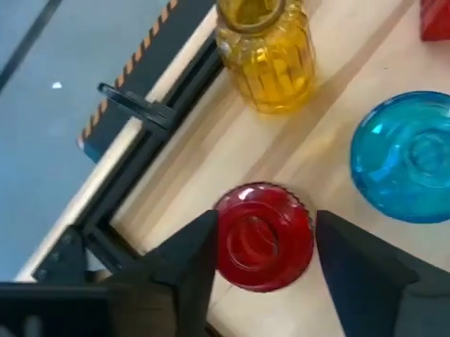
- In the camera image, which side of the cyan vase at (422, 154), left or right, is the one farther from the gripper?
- right
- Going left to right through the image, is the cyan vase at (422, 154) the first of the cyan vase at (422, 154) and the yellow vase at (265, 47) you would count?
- no
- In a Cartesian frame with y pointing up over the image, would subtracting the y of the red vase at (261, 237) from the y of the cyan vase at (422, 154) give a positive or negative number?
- positive
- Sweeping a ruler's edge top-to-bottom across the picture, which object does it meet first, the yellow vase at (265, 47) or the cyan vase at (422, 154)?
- the yellow vase
